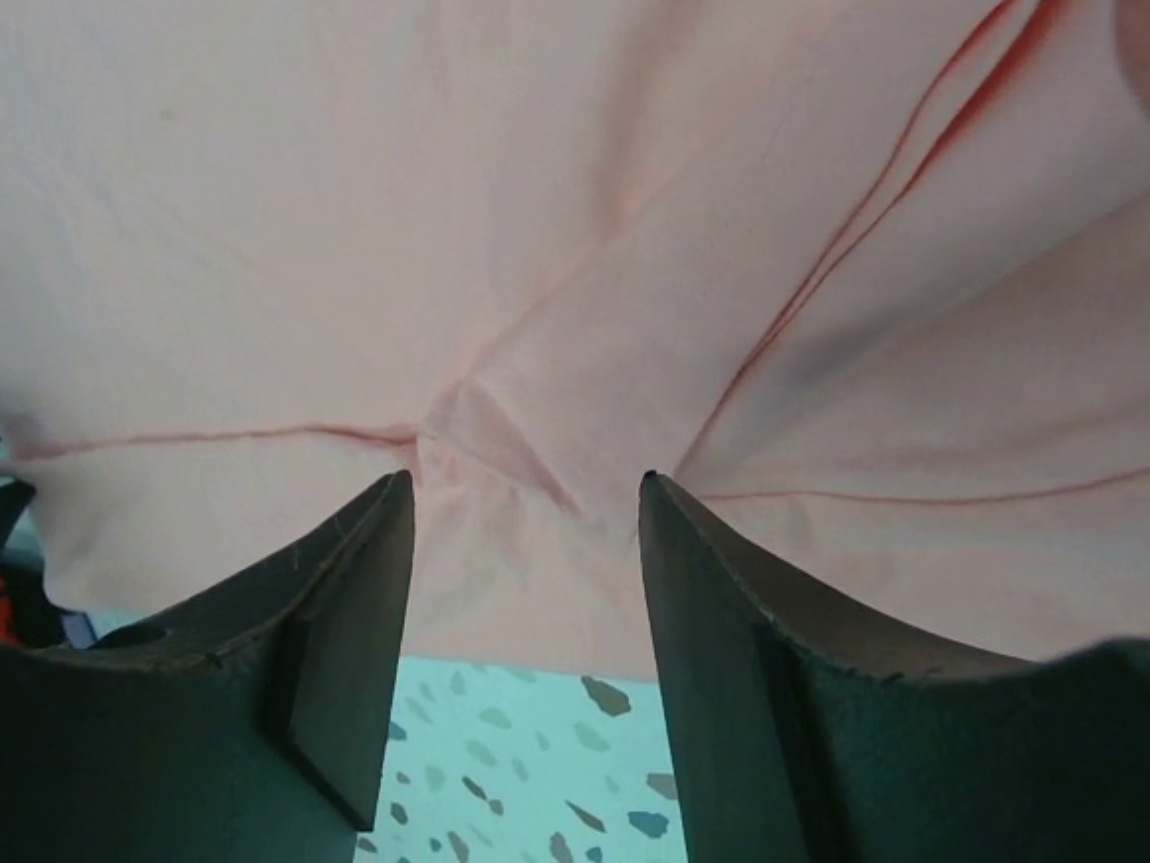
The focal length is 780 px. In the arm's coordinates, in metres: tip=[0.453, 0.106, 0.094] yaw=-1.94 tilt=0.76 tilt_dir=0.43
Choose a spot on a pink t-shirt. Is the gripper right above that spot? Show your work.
Pink t-shirt: at (530, 209)
Going straight down, the gripper lands at: (691, 377)
Gap right in the image ≈ -0.049 m
Gap up in the image ≈ 0.041 m
Image right, in the arm's axes = (cos(yaw), sin(yaw)) = (cos(-1.94), sin(-1.94)) = (-0.361, -0.933)
Image up, in the arm's axes = (-sin(yaw), cos(yaw)) = (0.933, -0.361)
Move = gap right × image right + gap up × image up = -0.049 × (-0.361, -0.933) + 0.041 × (0.933, -0.361) = (0.056, 0.031) m
New position = tip + move = (0.453, 0.106) + (0.056, 0.031) = (0.509, 0.137) m
Length of the move = √(0.056² + 0.031²) = 0.064 m
Lined up (within 0.02 m)? 0.064 ≥ 0.02, so no
